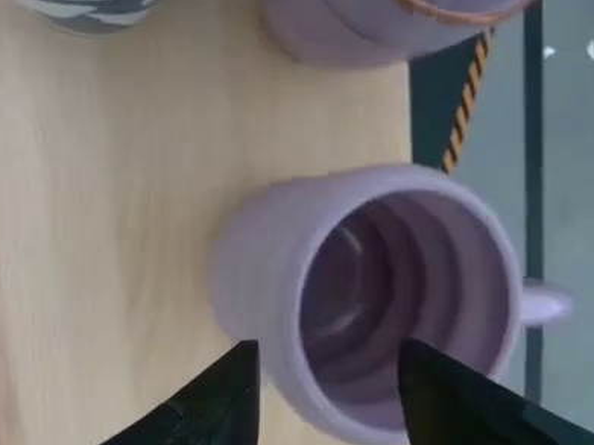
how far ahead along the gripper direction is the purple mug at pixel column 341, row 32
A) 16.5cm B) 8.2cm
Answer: B)
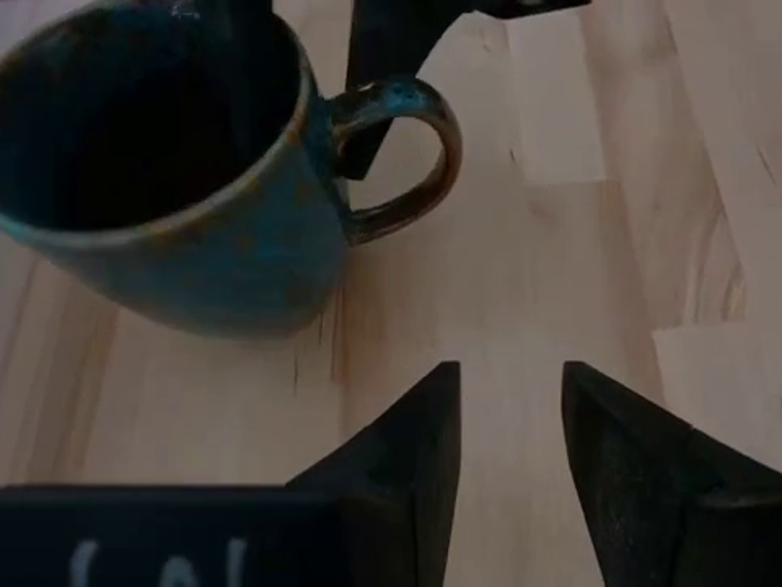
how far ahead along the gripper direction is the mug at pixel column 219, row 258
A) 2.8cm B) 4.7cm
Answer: B)
